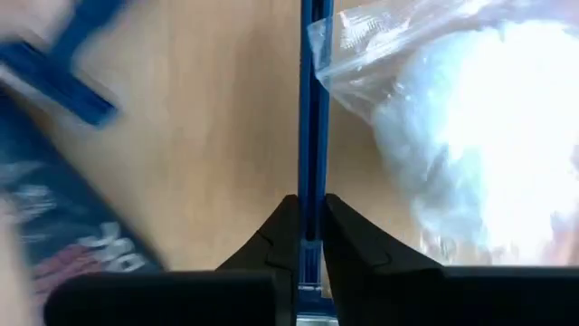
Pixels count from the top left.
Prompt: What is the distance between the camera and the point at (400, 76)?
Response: 0.102 m.

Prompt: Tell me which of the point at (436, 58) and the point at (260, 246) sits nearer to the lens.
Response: The point at (260, 246).

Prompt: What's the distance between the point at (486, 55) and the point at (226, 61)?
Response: 0.093 m.

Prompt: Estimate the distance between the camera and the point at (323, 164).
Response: 0.105 m.

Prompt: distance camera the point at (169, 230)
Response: 0.124 m.

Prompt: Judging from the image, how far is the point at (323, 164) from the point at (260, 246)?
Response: 0.045 m.

